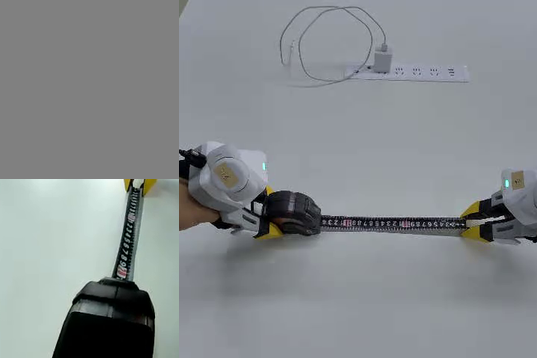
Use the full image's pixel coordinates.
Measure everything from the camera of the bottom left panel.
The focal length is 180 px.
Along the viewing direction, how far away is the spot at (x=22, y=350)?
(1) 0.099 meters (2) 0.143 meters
2
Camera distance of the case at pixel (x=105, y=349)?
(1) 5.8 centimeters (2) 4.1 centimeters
1
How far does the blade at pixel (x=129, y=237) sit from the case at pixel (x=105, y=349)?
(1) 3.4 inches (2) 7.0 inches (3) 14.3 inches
2
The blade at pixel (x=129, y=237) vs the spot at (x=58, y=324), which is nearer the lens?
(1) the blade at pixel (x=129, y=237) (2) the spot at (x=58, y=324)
2
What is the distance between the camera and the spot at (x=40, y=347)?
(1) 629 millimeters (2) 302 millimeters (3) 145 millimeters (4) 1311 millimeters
3
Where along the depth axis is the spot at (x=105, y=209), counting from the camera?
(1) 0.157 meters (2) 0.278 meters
2
